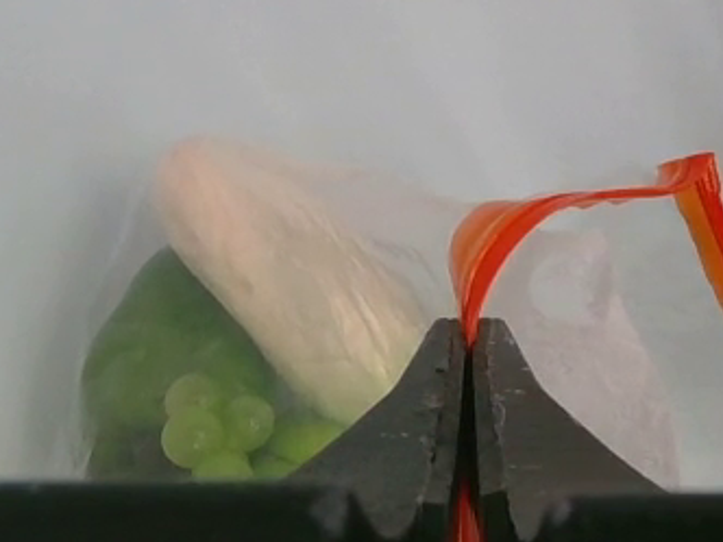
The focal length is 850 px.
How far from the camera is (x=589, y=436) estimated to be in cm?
9.3

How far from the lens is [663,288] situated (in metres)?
0.418

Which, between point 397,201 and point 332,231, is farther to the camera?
point 397,201

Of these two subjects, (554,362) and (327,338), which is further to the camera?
(554,362)

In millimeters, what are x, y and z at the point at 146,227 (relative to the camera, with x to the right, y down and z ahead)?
(-96, -20, 401)

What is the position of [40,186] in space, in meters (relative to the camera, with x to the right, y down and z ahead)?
(-0.143, -0.039, 0.402)

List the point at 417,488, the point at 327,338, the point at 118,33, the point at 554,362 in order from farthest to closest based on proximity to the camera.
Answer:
1. the point at 118,33
2. the point at 554,362
3. the point at 327,338
4. the point at 417,488

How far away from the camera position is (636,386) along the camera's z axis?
381 mm

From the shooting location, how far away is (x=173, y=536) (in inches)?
1.38

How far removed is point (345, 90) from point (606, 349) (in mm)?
188

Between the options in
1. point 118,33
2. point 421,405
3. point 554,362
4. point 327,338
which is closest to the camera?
point 421,405

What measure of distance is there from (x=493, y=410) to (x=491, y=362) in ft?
0.066

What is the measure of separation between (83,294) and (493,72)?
239mm

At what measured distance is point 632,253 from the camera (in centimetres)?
42.4

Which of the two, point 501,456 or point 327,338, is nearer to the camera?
point 501,456

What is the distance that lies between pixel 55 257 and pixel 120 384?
74 millimetres

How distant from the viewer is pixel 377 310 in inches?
12.51

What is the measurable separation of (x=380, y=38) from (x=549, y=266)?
0.162 meters

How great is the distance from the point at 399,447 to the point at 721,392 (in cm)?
35.8

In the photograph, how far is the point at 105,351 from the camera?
1.182 ft

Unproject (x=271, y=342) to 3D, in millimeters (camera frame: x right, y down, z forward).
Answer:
(-32, 26, 319)

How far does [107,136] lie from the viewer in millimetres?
417

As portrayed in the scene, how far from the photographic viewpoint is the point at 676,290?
41.9cm
